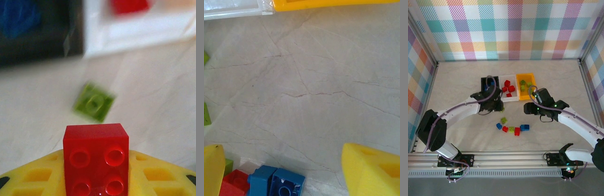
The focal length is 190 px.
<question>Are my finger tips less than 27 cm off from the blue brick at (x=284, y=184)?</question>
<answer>yes</answer>
